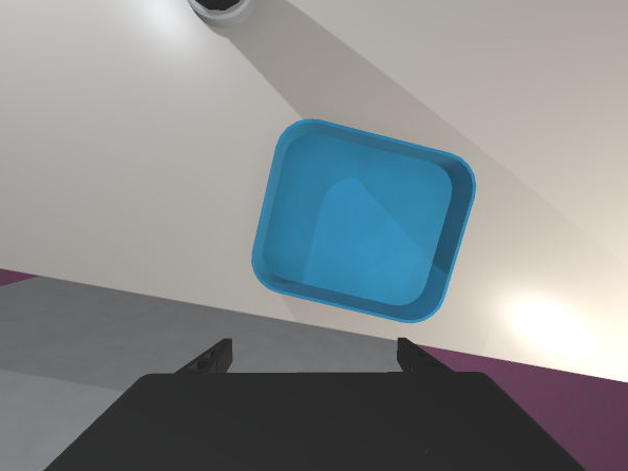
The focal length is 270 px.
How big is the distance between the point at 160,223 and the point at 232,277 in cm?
12.3

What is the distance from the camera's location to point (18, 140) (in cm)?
36.6

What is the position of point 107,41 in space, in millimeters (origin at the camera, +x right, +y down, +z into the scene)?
(-268, -251, 350)

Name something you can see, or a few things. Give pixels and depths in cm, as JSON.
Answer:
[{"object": "bin", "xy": [362, 221], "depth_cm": 37.0}]

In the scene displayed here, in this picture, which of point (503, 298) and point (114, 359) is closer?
point (503, 298)

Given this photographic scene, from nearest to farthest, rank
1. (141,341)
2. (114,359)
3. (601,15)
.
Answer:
(601,15)
(114,359)
(141,341)

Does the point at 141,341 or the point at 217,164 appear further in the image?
the point at 141,341

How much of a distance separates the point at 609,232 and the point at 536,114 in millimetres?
195

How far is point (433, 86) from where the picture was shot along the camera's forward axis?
352 mm

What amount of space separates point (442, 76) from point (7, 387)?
1043mm

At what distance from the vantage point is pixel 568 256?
376 mm

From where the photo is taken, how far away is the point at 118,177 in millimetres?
370

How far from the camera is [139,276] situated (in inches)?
15.19

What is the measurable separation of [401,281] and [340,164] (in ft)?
0.600

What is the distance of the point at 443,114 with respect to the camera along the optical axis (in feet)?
1.167

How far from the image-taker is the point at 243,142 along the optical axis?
1.191ft

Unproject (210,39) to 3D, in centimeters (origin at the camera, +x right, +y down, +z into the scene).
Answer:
(-13.4, -25.4, 34.9)

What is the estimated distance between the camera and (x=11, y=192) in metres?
0.375
